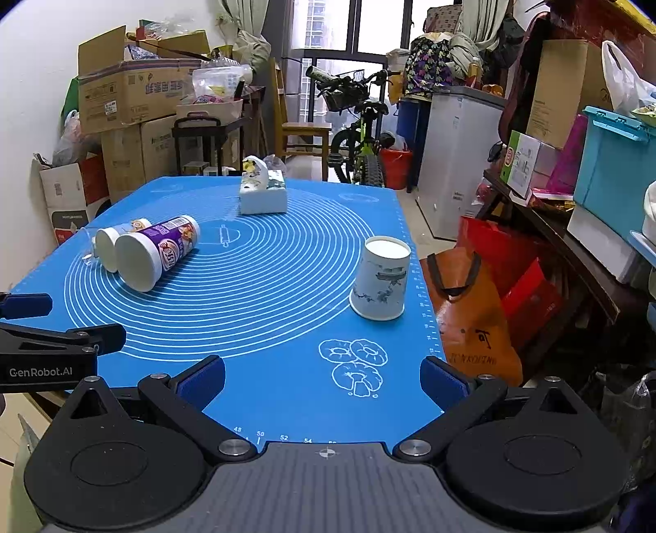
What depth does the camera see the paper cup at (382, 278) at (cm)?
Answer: 32 centimeters.
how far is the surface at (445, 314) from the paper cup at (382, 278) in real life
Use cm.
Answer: 44 centimeters.
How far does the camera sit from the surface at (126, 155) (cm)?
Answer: 84 centimeters.
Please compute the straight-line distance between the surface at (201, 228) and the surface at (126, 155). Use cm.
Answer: 70 centimeters.
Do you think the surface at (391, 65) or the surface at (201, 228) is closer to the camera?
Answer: The surface at (201, 228).
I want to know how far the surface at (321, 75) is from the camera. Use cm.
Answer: 126 centimeters.
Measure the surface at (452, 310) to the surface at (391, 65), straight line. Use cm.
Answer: 259 centimeters.
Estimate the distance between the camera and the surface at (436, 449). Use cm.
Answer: 6 centimeters.
